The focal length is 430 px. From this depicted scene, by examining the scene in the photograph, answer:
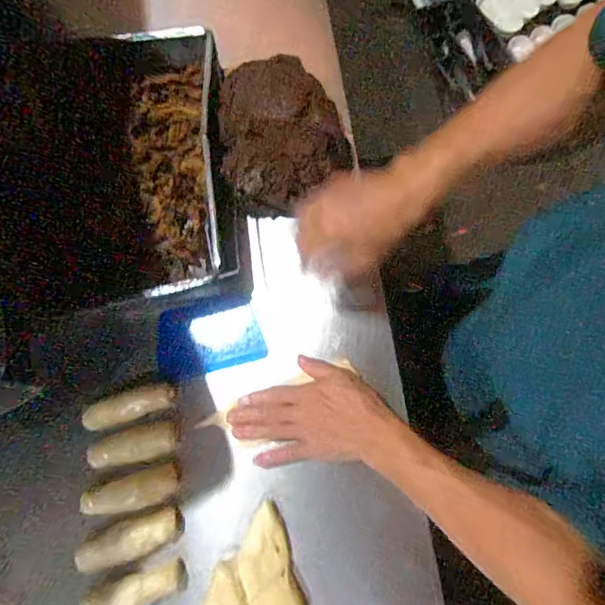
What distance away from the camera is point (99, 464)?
497 millimetres

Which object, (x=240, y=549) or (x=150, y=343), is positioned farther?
(x=150, y=343)

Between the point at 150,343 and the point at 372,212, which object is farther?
the point at 150,343

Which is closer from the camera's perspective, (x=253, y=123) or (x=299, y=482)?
(x=299, y=482)

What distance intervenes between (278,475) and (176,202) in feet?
1.163

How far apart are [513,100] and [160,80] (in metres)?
0.455

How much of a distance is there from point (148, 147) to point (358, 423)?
0.428m

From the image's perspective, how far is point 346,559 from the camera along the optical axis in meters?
0.474

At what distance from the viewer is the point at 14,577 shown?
1.619 ft

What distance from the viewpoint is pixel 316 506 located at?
48.2 centimetres

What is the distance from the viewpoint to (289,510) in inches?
18.73

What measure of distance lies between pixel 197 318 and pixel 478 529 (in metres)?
0.365

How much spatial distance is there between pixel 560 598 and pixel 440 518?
3.91 inches

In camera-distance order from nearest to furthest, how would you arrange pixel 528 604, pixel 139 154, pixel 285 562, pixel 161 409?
pixel 528 604, pixel 285 562, pixel 161 409, pixel 139 154

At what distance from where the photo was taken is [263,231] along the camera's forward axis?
562 millimetres

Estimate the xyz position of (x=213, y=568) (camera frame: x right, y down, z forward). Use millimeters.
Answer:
(-92, 275, 466)

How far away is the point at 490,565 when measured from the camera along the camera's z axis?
0.346 meters

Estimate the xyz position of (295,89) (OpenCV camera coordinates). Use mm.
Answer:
(-9, -275, 548)

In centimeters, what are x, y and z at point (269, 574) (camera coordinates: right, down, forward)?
(-3.2, 27.1, 44.8)

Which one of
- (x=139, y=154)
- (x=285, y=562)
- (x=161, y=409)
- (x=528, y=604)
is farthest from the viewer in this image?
(x=139, y=154)

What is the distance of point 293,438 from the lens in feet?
1.557

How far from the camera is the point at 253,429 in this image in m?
0.487

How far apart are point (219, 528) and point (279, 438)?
0.371 feet
